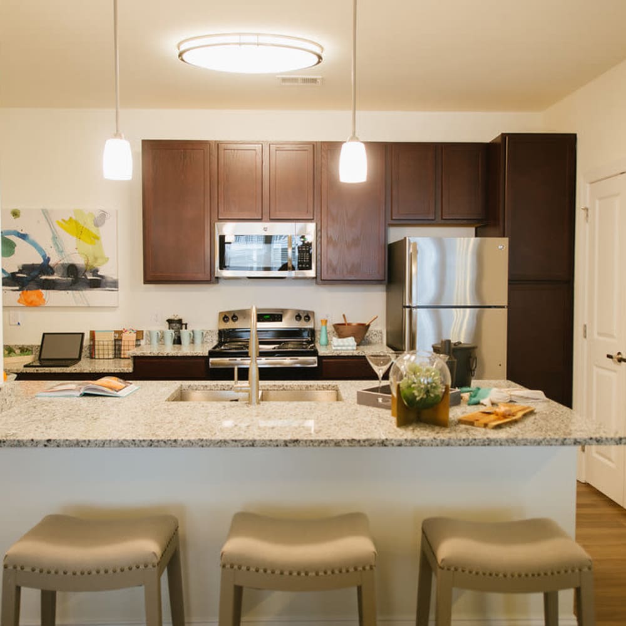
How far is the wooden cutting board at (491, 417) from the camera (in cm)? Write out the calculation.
Edges: (463, 424), (531, 405)
Physical span: about 23.8 cm
Span in pixels = sqrt((531 - 463)^2 + (424 - 405)^2) = 71 px
Focal length: about 620 px
Distance from the camera = focal length * physical span / span in pixels = 620 * 23.8 / 71 = 207.8 cm
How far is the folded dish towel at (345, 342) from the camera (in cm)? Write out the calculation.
Edges: (331, 343), (356, 343)
Physical span: about 17.8 cm
Span in pixels = 356 - 331 = 25 px
Distance from the camera = focal length * physical span / span in pixels = 620 * 17.8 / 25 = 441.4 cm
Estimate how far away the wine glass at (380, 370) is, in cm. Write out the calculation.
Edges: (379, 353), (379, 387)
Physical span: about 13.0 cm
Span in pixels = 387 - 353 = 34 px
Distance from the camera = focal length * physical span / span in pixels = 620 * 13.0 / 34 = 237.1 cm
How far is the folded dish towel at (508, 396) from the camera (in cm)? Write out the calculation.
Edges: (461, 396), (545, 396)
Physical span: about 33.1 cm
Span in pixels = 545 - 461 = 84 px
Distance from the camera = focal length * physical span / span in pixels = 620 * 33.1 / 84 = 244.3 cm
